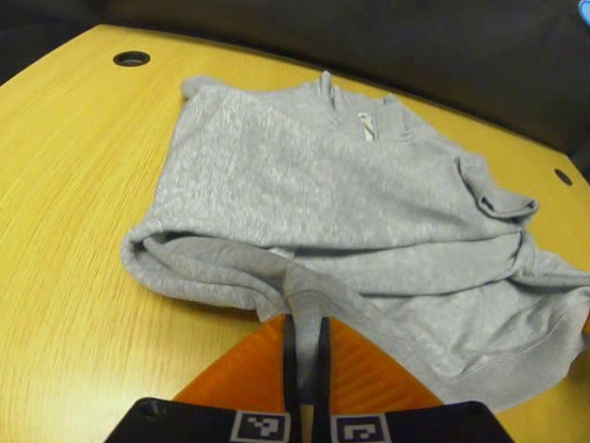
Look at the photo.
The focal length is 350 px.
Input: What's the depth of the spot at pixel [400, 109] in this frame?
Output: Approximately 435 mm
Input: which is deeper the grey garment near [335, 218] or the spot at pixel [327, 16]
Output: The spot at pixel [327, 16]
Input: For the log: distance between the grey garment near [335, 218] and the spot at pixel [400, 109]?
Output: Approximately 275 mm
Input: Quick one: depth of the spot at pixel [414, 291]?
Output: Approximately 245 mm
Input: How far is the spot at pixel [155, 290] from me, looking through this camera?
Output: Approximately 192 mm
Input: Report the point-to-point distance between the spot at pixel [114, 389] and the spot at pixel [414, 291].
Output: Approximately 221 mm
